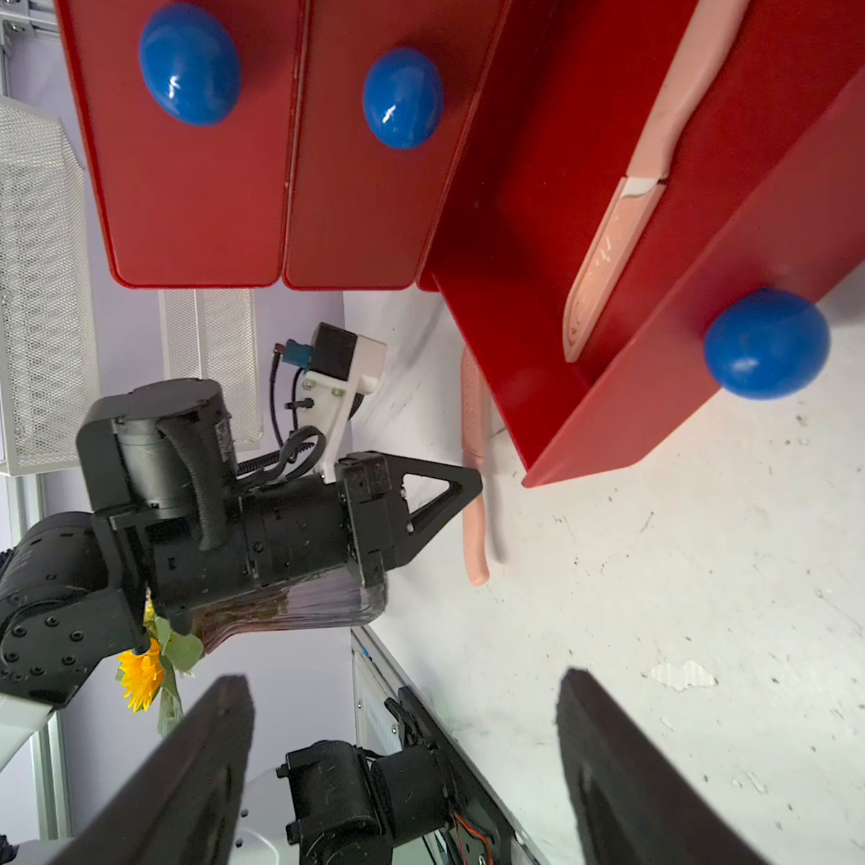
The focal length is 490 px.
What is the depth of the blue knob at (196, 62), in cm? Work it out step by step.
Physical size ~ 3.0 cm
Endpoints: (144, 80), (236, 50)
Size in the image = sqrt((236 - 144)**2 + (80 - 50)**2) = 97 px
Depth = focal length * physical size / size in the image = 490 * 3.0 / 97 = 15.2 cm
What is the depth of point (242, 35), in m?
0.163
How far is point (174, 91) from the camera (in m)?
0.151
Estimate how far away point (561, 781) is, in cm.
29.9
